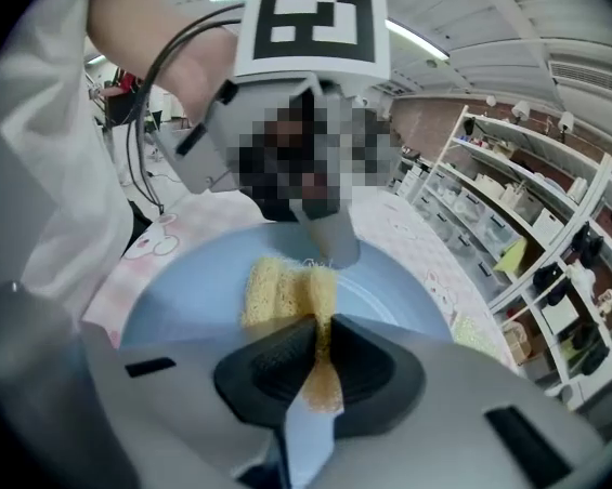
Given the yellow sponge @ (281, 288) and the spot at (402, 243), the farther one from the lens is the spot at (402, 243).
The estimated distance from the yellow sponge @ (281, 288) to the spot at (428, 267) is 29.8 cm.
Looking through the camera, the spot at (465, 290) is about 24.2 cm away.
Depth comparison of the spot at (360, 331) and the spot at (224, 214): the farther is the spot at (224, 214).
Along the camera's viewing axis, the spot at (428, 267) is 26.9 cm out.
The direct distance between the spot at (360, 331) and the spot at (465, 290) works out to 34.6 cm.
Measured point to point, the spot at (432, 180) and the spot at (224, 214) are 277.3 cm apart.
